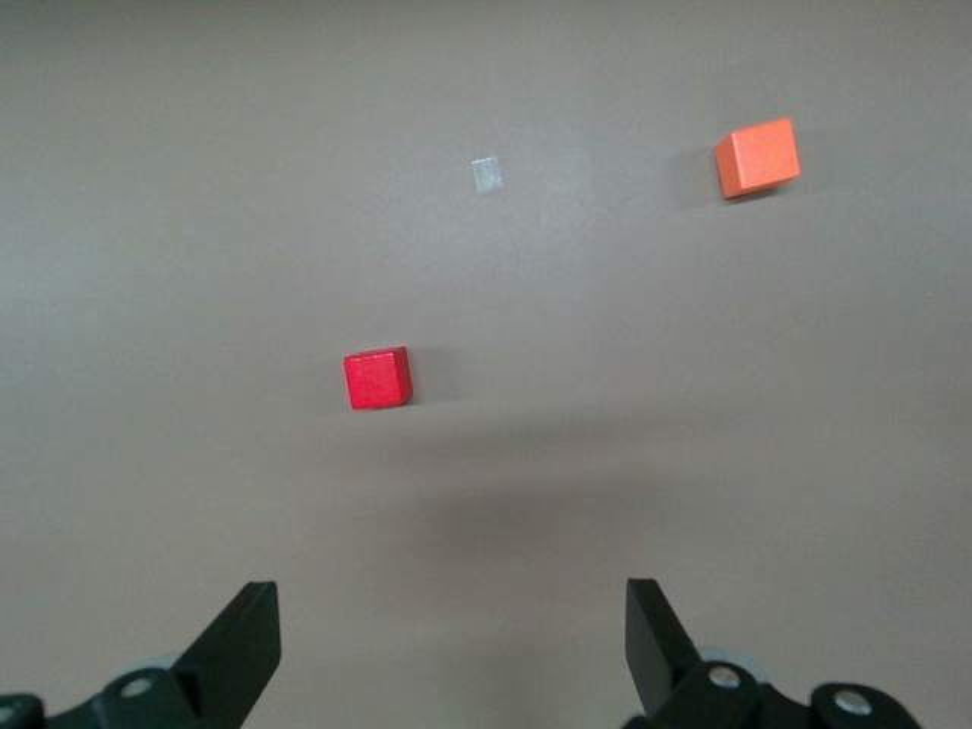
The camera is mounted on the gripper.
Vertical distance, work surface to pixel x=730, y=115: 0.000 m
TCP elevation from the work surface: 0.408 m
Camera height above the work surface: 0.562 m
